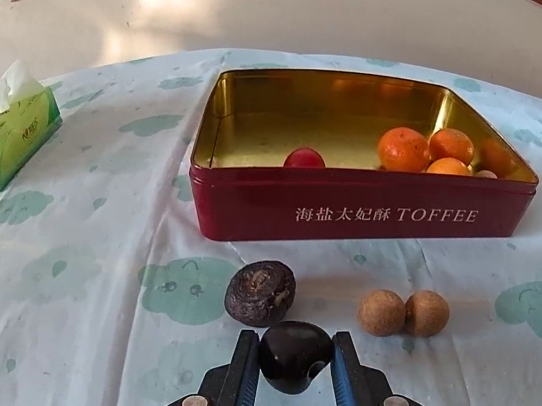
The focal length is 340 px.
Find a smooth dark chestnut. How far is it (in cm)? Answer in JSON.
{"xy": [292, 356], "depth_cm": 10.8}
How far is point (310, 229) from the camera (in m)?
0.198
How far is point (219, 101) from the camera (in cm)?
27.8
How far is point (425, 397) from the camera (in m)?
0.140
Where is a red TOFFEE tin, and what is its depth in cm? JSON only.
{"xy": [361, 210], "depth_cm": 18.9}
